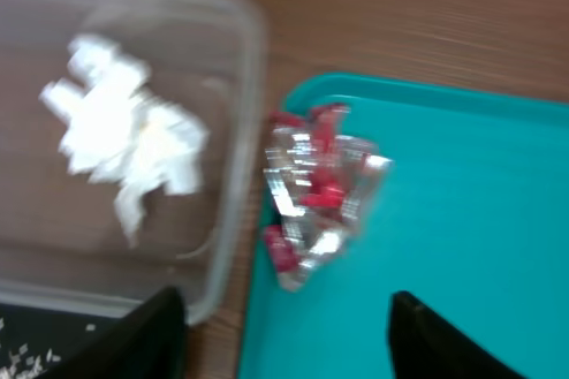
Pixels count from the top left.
Straight-line range from the fingertips to the teal tray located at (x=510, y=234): twenty-seven centimetres.
